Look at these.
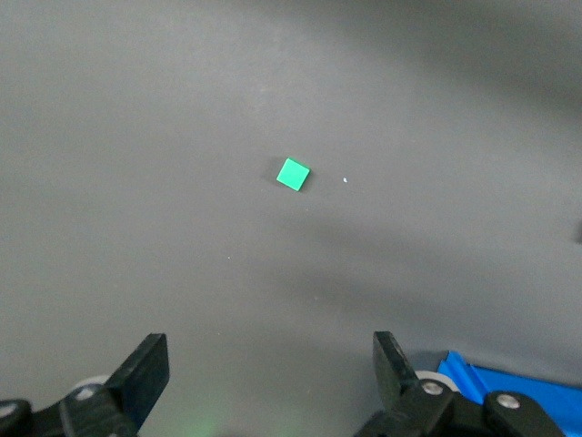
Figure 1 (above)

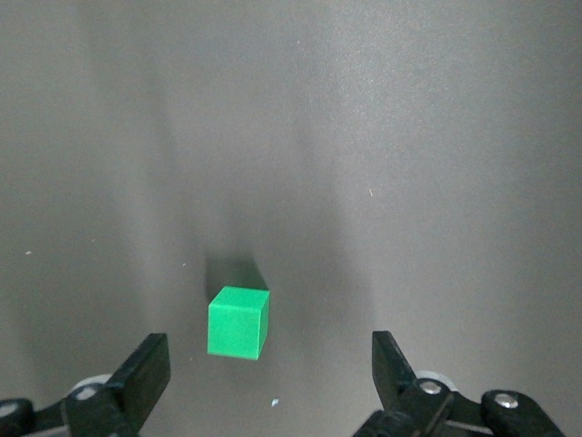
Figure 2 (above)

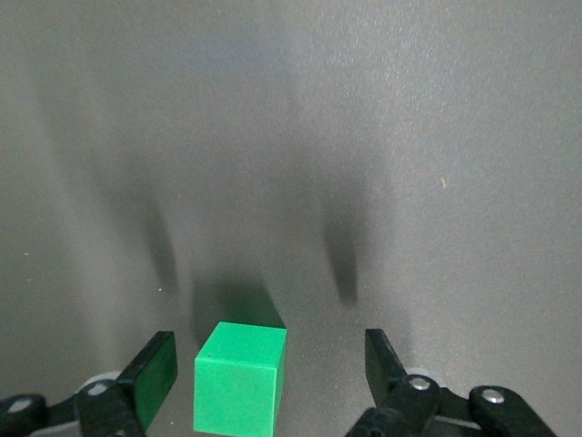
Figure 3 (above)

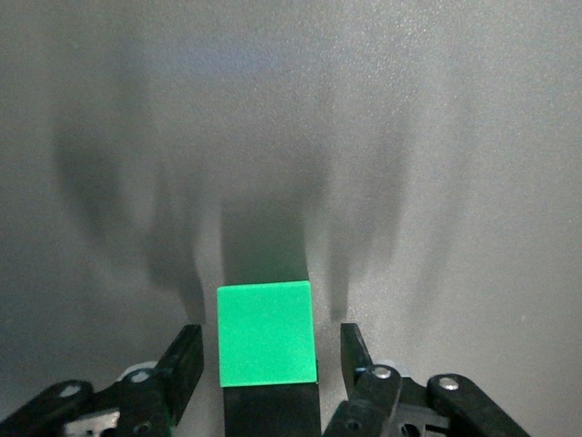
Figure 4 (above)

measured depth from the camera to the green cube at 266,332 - 13 centimeters
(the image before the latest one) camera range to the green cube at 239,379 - 15 centimeters
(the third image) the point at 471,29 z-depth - 14 centimeters
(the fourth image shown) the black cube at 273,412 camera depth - 13 centimeters
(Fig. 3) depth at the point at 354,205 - 16 centimeters
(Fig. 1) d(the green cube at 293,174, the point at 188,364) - 40 centimeters
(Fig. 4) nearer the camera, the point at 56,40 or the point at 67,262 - the point at 56,40
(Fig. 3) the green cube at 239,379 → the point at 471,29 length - 17 centimeters
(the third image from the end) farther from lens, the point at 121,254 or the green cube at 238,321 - the point at 121,254
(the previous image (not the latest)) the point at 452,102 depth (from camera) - 15 centimeters
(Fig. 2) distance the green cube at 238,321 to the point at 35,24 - 24 centimeters
